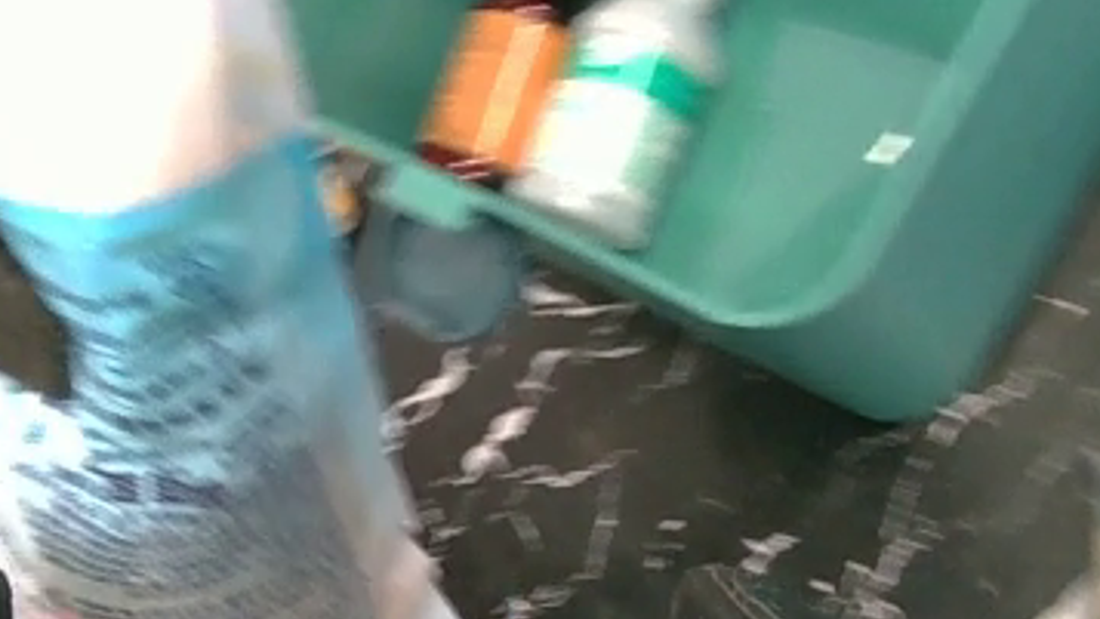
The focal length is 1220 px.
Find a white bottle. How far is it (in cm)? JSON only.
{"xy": [639, 78], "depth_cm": 36.5}
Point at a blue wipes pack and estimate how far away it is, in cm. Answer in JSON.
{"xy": [66, 4], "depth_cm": 9.0}
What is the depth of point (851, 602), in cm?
34.4
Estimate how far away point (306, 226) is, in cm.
11.2
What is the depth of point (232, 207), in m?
0.103
